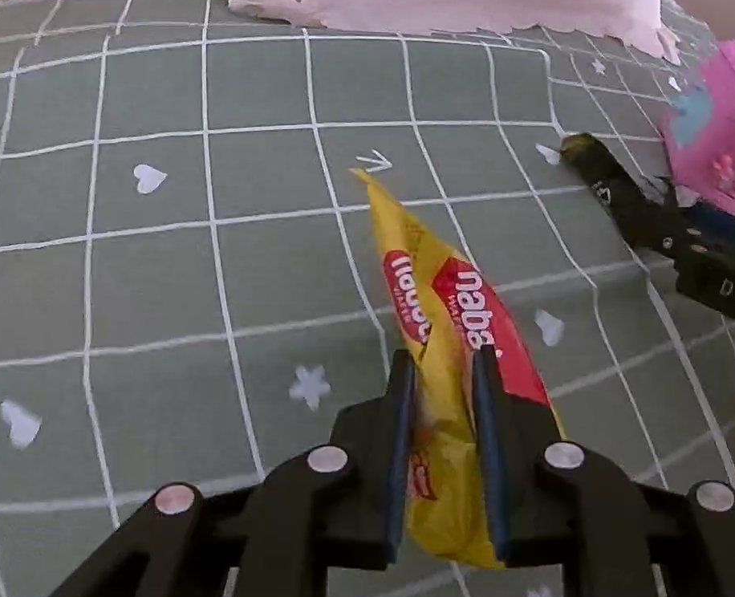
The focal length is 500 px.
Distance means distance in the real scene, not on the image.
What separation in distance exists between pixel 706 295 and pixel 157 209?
21.4 cm

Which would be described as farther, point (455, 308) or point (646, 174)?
point (646, 174)

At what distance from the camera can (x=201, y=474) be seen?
0.139 meters

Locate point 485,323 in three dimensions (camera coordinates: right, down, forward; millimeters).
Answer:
(31, 7, 130)

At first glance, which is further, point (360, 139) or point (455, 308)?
point (360, 139)

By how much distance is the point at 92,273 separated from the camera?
0.157 metres

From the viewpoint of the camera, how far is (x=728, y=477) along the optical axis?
0.576ft

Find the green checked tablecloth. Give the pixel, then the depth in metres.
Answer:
[124, 217], 0.169 metres

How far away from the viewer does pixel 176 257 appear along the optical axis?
0.168m

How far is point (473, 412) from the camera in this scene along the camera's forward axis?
10.3cm

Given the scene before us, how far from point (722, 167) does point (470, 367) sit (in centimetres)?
24.0

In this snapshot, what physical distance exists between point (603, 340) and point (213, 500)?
174 millimetres

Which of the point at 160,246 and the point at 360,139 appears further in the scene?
the point at 360,139

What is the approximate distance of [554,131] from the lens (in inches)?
9.86

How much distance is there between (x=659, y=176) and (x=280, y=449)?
27.0cm

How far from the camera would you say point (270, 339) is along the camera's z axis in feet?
0.537

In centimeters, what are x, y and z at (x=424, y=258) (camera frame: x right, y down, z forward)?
(1.5, -1.1, 13.1)

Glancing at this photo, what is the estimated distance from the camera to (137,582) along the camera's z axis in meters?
0.059
